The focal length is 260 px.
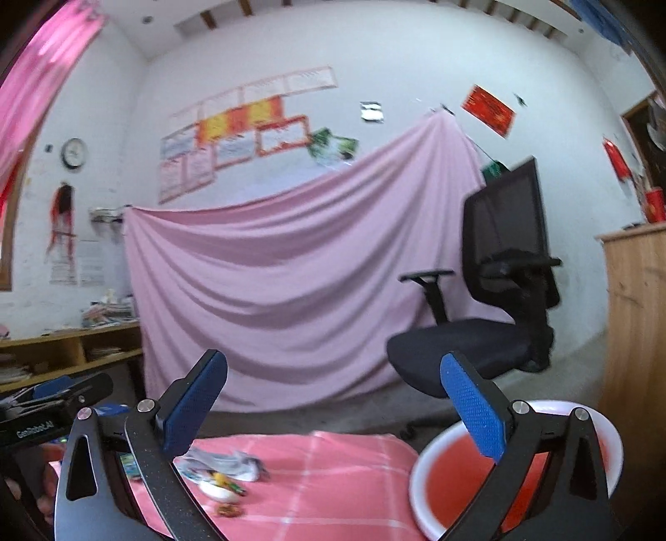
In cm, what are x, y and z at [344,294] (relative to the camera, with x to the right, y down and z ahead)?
(6.0, 6.8, 106.1)

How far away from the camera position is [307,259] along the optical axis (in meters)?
1.095

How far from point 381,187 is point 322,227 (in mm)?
326

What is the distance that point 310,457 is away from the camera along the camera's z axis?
0.957 feet

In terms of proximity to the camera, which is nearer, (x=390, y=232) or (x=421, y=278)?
(x=421, y=278)

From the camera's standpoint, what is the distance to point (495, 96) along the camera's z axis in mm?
1106

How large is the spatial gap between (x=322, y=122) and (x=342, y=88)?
28.2 cm

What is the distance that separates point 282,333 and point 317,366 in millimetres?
202

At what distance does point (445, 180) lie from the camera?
3.458ft

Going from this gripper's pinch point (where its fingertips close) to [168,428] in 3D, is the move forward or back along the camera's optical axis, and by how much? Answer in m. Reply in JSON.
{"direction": "back", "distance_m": 0.073}

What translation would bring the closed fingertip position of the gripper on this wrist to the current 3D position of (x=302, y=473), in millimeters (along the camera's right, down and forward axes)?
(-37, 217, 130)

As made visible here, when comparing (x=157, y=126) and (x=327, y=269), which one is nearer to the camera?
(x=327, y=269)

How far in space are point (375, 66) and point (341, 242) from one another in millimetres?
1172

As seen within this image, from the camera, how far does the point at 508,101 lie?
109.9 centimetres

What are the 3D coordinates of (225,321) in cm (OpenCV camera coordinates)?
(-46.7, 19.5, 106.7)

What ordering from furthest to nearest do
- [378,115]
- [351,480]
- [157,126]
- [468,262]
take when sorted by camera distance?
[157,126], [378,115], [468,262], [351,480]

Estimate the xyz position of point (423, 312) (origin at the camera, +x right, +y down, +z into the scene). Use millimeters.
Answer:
(383, 142, 996)

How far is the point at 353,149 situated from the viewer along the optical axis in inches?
45.13

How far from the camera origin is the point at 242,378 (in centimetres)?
104.4

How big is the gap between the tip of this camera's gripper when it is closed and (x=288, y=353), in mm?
974

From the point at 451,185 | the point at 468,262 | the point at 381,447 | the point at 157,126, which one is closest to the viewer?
the point at 381,447

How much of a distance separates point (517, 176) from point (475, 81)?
1.188 metres

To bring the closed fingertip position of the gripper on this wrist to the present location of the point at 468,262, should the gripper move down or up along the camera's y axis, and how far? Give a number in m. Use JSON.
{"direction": "up", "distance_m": 0.096}

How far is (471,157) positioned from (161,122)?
195.2cm

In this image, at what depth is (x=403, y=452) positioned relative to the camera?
306mm

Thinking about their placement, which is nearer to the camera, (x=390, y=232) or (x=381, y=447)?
(x=381, y=447)

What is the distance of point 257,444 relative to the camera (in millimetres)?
337
